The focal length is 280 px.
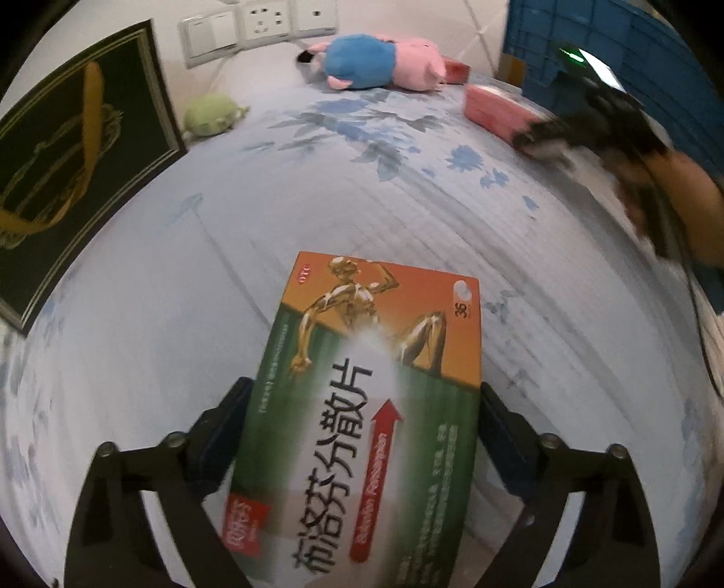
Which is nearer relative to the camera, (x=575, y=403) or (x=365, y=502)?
(x=365, y=502)

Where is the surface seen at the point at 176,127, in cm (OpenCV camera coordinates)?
(-19.5, -18.9, 19.9)

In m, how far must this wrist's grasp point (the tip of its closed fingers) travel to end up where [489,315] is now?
0.074

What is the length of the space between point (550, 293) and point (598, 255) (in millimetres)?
90

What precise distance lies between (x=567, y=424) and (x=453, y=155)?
23.1 centimetres

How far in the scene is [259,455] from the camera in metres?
0.080

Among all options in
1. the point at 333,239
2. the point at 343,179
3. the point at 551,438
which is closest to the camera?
the point at 551,438

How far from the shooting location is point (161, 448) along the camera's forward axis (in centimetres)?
6.1

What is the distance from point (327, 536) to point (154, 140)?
0.332 meters

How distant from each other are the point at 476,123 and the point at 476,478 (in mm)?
359

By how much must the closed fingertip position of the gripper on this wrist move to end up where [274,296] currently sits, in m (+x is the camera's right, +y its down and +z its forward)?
(-0.044, -0.040, 0.008)

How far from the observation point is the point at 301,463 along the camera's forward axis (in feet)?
0.260

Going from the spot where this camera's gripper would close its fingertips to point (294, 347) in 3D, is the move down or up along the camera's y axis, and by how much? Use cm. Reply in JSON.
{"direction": "up", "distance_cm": 1.9}

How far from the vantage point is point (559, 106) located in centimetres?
25.7

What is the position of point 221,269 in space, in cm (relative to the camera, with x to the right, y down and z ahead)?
(-8.1, -2.1, 14.7)

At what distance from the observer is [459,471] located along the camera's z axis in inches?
3.06

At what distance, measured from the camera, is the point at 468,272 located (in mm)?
149

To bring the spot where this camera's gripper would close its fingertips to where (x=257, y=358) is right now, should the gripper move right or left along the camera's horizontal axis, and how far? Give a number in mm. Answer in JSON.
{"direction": "left", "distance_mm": 48}

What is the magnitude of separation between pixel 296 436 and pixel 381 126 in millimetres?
283

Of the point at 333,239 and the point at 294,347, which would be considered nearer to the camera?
the point at 294,347

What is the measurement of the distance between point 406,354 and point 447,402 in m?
0.023

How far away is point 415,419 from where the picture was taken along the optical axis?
0.088 meters

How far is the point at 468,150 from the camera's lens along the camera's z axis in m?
0.228

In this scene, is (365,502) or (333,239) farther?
(333,239)

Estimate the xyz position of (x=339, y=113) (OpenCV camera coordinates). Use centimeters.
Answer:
(-2.6, -22.2, 26.4)

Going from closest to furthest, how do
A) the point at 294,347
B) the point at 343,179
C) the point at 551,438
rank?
the point at 551,438 → the point at 294,347 → the point at 343,179

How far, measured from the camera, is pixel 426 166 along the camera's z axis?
0.671 feet
